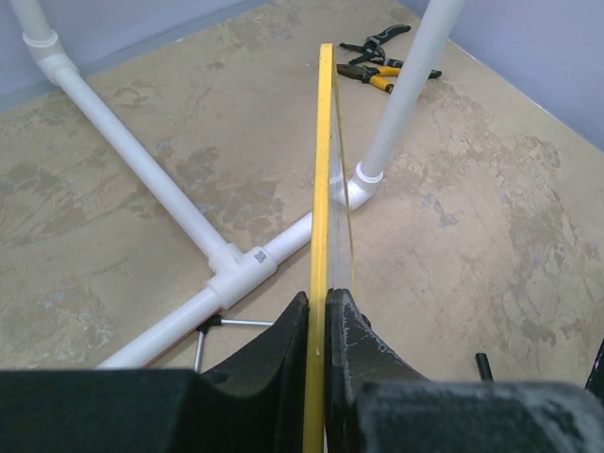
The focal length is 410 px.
Prompt: What's the 3D distance the spot at pixel (x=220, y=133) to the spot at pixel (x=16, y=70)?
Response: 9.3 inches

Prompt: How far is the spot at pixel (x=192, y=125) from the spot at pixel (x=38, y=44)?
Response: 7.0 inches

Prompt: For this image, is the spot at pixel (x=203, y=338) less than 20 inches away from the camera? Reply YES or NO.
Response: YES

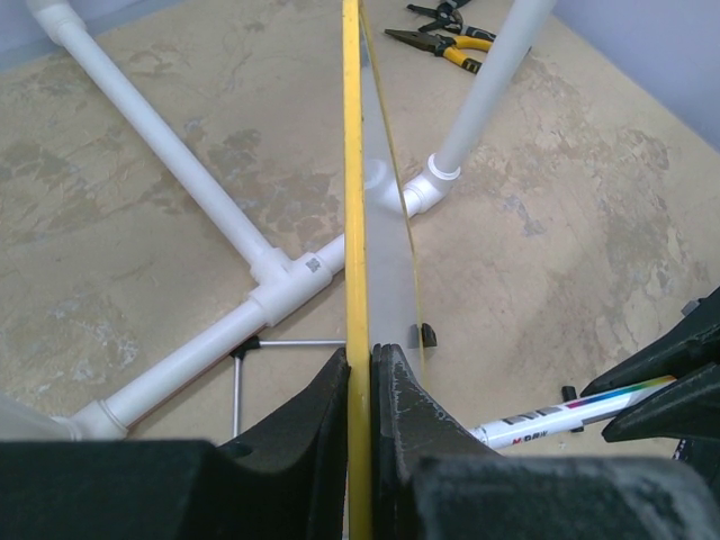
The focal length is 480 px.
Prompt: What's the 3D distance the spot at pixel (x=357, y=119) to the spot at pixel (x=116, y=389)?
Response: 12.2 inches

Prompt: How far is the spot at pixel (x=117, y=275) from the spot at pixel (x=320, y=179)?
Response: 7.9 inches

Prompt: For this image, is the spot at pixel (x=357, y=119) less than 8.2 inches away from the camera? Reply YES or NO.
Response: YES

